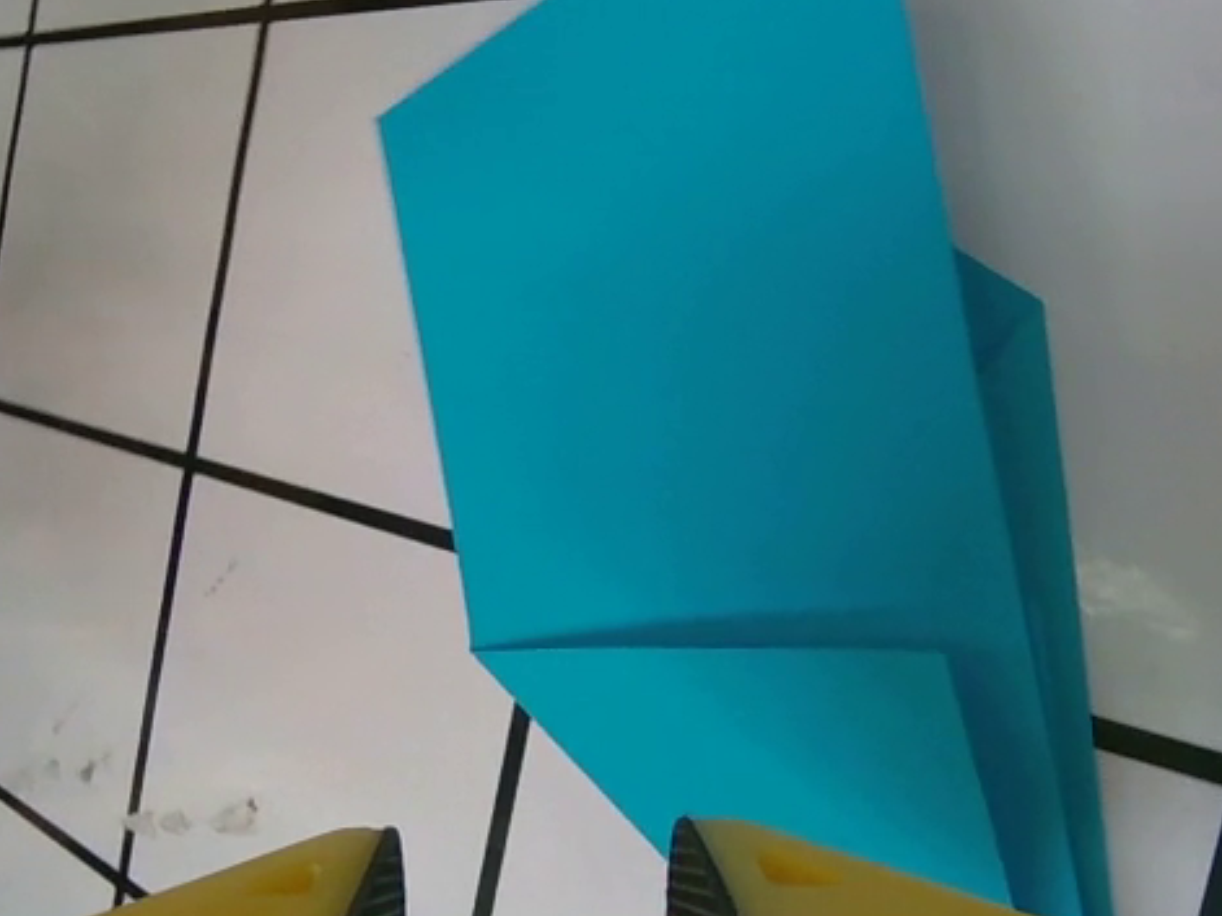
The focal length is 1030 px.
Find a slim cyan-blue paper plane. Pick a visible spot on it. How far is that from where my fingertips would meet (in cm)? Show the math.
Where the fingertips would meet: at (537, 877), depth ≈ 9.3 cm
Slim cyan-blue paper plane: at (751, 442), depth ≈ 13.4 cm
Forward = object depth - fingertip depth = 13.4 - 9.3 = 4.1 cm
Right of the fingertips ≈ 2.9 cm
Down from the fingertips ≈ -4.2 cm
Total distance = √(forward² + right² + down²) = √(4.1² + 2.9² + (-4.2)²) = 6.5 cm
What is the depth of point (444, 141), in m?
0.172
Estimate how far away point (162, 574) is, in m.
0.236
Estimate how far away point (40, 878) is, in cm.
25.9
